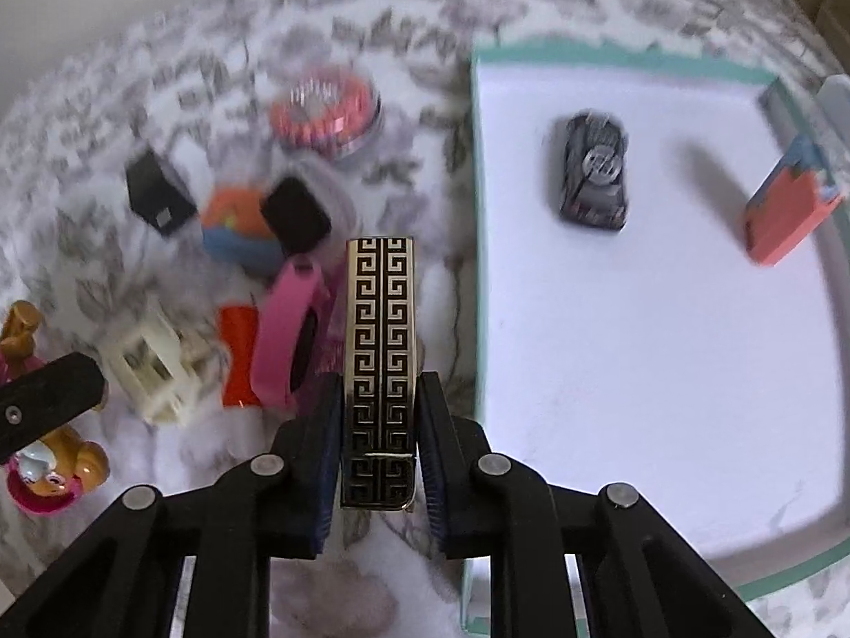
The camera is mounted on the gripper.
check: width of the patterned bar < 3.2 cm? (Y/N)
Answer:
Y
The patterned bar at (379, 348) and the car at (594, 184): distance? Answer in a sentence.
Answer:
Measured point to point, the patterned bar at (379, 348) and the car at (594, 184) are 12.8 cm apart.
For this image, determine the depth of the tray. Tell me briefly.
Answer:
The tray appears at a camera distance of 16.2 cm.
